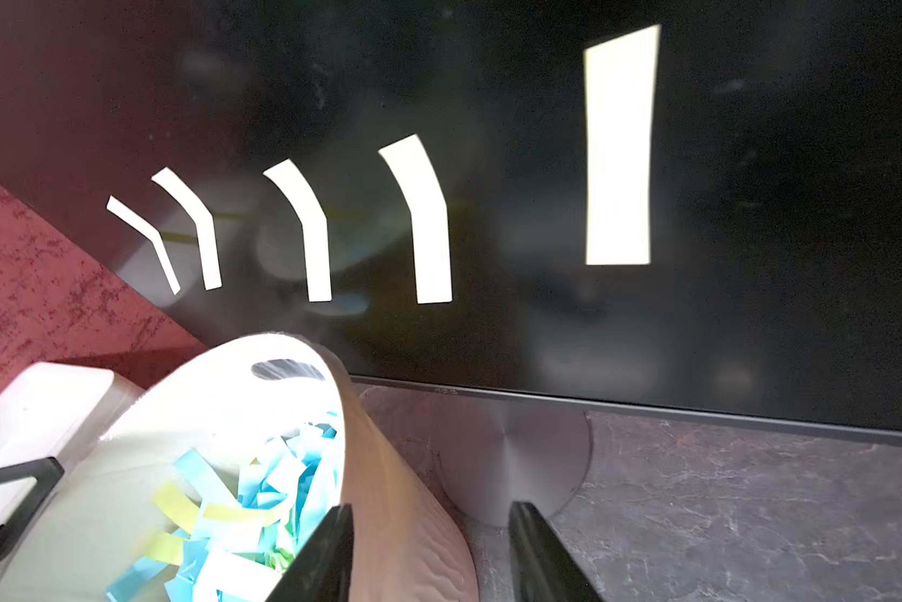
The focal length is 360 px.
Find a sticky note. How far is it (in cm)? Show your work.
Pixel: (174, 504)
Endpoints: (159, 488), (194, 523)
Span in pixels = √((194 − 159)² + (523 − 488)²) = 49 px
Physical span ≈ 4.4 cm
Depth = focal length × physical span / span in pixels = 360 × 4.4 / 49 = 32.3 cm
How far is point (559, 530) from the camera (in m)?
0.389
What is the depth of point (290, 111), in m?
0.164
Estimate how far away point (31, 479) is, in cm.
25.5
